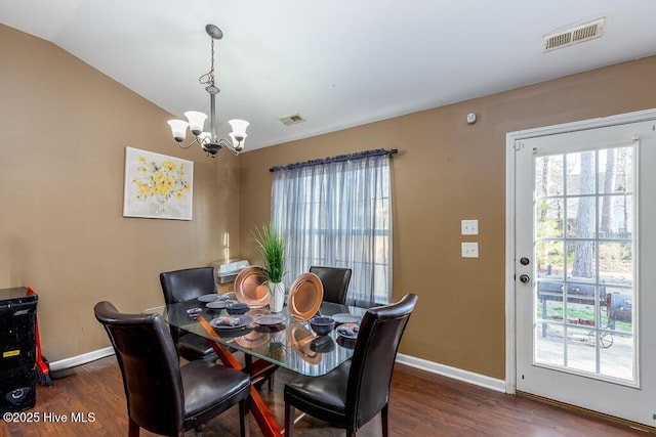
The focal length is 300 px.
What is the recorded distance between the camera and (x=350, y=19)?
208cm

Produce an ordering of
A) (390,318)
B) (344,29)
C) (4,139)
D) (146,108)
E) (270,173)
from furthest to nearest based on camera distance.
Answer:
(270,173) → (146,108) → (4,139) → (344,29) → (390,318)

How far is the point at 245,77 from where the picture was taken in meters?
2.86

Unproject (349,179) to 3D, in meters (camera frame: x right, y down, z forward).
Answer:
(0.23, -0.43, 3.33)

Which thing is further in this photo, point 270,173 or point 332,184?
point 270,173

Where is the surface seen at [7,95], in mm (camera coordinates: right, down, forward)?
(-2711, -1041, 2576)

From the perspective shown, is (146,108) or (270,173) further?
(270,173)

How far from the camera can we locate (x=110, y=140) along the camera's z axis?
317cm

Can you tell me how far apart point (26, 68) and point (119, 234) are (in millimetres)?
1654

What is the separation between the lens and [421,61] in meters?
2.35

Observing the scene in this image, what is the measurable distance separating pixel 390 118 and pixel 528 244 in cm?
171

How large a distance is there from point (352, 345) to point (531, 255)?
1.69 metres

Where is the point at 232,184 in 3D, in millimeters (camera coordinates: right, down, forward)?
(-1389, -490, 4410)

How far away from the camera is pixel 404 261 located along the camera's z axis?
3.00 m

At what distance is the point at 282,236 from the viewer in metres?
3.90

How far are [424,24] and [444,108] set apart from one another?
0.93 m

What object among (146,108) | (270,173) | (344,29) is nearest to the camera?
(344,29)

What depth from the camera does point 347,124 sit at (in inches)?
133

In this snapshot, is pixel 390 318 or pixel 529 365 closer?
pixel 390 318

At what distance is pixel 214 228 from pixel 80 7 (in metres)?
2.56

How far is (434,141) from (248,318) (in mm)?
2220

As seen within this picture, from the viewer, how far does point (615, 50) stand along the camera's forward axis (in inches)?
79.4

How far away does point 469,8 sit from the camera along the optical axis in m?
1.87
